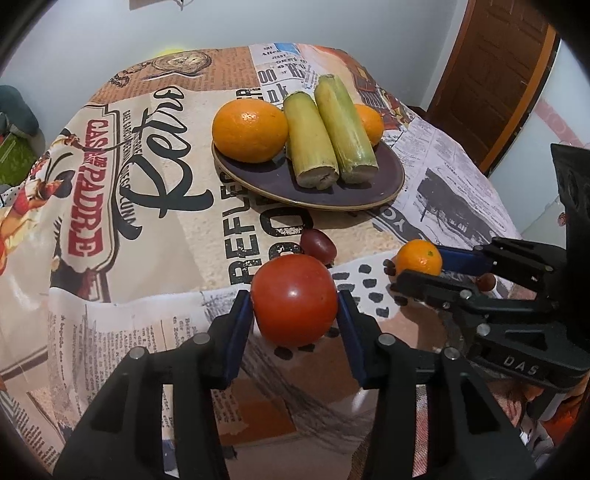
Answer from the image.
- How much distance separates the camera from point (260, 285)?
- Its depth is about 4.2 inches.
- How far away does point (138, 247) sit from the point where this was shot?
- Depth: 5.6 inches.
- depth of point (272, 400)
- Maybe 4.0 inches.
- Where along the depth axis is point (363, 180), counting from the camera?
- Somewhere near 7.6 inches.
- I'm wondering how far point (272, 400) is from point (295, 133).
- Around 7.6 inches.
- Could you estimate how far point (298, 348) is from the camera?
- About 4.8 inches.
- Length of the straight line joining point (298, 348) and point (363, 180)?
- ~5.9 inches
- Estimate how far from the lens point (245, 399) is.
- Point (245, 399) sits about 3.9 inches away.
